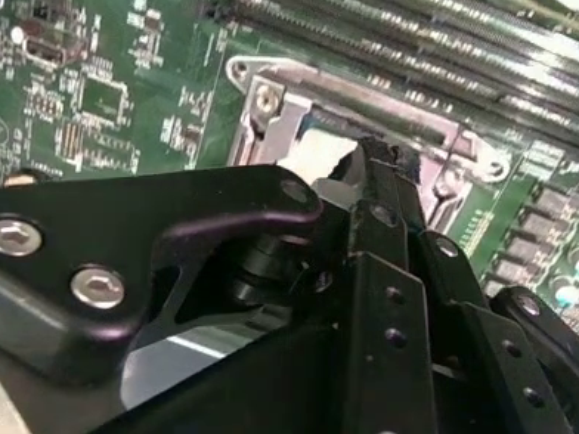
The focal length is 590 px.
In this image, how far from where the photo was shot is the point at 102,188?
0.286 ft

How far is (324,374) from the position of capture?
0.260 feet

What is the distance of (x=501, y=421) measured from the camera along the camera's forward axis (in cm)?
7.7

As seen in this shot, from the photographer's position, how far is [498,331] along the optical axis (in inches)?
3.72

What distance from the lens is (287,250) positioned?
0.107 meters

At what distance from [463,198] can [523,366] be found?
4.74 inches

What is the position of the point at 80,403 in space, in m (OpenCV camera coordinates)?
(-0.024, 0.021, 0.069)

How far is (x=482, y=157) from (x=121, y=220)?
145 mm

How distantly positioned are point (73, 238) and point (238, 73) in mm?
135

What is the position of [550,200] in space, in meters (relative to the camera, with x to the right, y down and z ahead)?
(0.089, -0.006, 0.194)

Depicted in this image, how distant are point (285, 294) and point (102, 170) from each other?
0.143m

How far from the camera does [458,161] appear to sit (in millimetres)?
196

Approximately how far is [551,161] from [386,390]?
15.0 centimetres

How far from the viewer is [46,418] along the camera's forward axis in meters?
0.066

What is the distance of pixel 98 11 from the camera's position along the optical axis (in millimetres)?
200

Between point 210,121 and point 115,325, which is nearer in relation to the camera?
point 115,325

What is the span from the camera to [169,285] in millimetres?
93

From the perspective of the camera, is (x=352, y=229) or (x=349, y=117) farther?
(x=349, y=117)

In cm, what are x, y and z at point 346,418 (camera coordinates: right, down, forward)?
(0.6, 2.3, 6.5)

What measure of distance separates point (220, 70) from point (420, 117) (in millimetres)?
69

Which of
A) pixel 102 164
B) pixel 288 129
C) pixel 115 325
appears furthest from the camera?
pixel 102 164

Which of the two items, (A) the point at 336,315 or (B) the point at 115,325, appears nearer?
(B) the point at 115,325

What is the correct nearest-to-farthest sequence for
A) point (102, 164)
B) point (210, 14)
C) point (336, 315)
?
1. point (336, 315)
2. point (210, 14)
3. point (102, 164)
